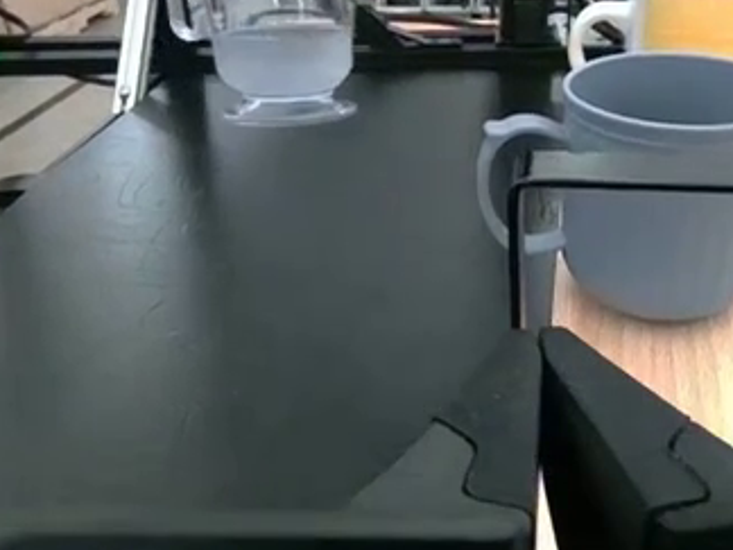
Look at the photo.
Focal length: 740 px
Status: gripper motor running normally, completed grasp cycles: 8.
1. How much distance separates the camera from the blue-grey mug near (668, 252)? Tell me briefly.
Approximately 10.2 inches.
2. Could you estimate how far point (159, 397) is from the camera? Tell me briefly.
It's 14.0 inches away.
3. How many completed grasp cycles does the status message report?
The status message reports 8 completed grasp cycles.
4. Depth of point (91, 105) minus depth of point (507, 87)? Tell me briefly.
Roughly 106.1 inches.
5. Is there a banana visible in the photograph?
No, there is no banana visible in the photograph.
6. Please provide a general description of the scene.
The photograph shows a dark, flat surface viewed from above a gripper, with a clear vessel holding liquid near its far edge. Cups with handles stand on the right, beside an area with a light wood grain. Various frame-like parts and other items are partly visible in the background.
7. Estimate the camera's range to point (516, 458). Tell me briefly.
It's about 2.6 inches away.
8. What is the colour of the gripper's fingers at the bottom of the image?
Black.
